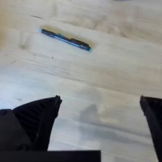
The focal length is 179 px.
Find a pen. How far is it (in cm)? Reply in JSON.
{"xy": [66, 39], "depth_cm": 44.0}
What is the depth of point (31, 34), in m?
0.445
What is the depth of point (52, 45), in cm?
44.1
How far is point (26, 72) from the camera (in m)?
0.433
